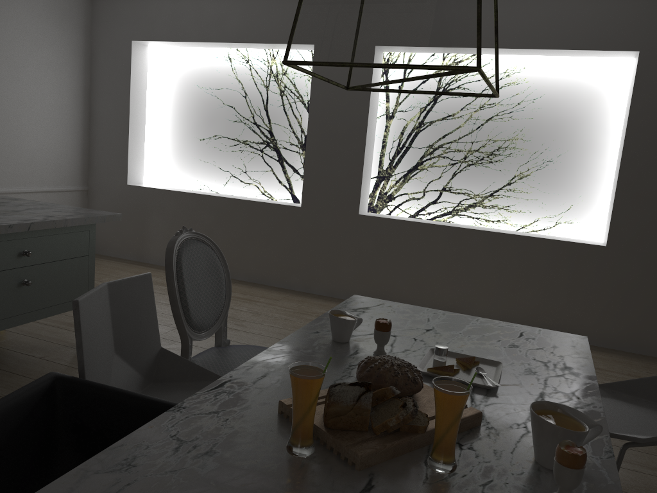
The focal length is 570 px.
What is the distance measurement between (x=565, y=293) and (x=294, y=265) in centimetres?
206

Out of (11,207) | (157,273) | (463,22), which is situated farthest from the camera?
(157,273)

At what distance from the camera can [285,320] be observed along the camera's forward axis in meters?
3.83

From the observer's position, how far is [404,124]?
4.62 metres

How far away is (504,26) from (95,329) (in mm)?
3482

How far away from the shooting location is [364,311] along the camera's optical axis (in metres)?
2.07

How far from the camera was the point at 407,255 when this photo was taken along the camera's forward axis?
4.32m

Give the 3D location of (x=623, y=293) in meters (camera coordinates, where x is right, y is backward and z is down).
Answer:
(1.98, -3.81, 0.32)

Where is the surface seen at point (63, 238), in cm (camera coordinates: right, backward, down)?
(-129, -277, -4)

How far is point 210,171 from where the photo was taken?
5326mm

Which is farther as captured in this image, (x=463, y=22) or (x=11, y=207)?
(x=11, y=207)

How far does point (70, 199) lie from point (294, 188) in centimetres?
205

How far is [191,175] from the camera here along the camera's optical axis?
17.7 feet

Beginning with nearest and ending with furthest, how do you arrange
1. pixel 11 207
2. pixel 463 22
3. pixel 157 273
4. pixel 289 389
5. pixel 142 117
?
pixel 463 22, pixel 289 389, pixel 11 207, pixel 157 273, pixel 142 117

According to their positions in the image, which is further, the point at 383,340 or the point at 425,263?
the point at 425,263

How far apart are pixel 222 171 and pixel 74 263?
2.55 meters

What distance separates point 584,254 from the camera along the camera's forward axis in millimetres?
3873

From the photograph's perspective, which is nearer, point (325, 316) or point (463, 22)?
point (463, 22)

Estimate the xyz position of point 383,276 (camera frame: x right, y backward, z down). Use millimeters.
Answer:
(425, -4411, 236)

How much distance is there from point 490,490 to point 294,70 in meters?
4.41

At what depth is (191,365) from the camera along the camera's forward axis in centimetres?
172

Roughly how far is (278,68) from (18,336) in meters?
3.03

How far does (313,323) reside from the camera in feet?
6.11
